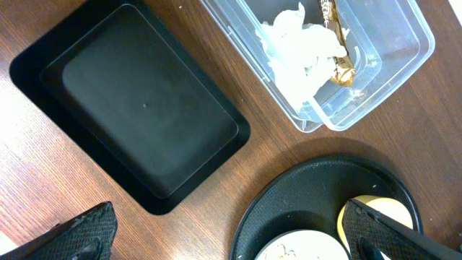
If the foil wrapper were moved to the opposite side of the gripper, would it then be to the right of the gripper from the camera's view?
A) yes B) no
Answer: B
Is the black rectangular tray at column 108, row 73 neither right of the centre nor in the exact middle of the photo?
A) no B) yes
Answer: B
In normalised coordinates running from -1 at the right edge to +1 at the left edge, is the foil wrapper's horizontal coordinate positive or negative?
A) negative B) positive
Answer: A
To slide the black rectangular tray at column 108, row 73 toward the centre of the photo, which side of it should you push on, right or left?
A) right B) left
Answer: B
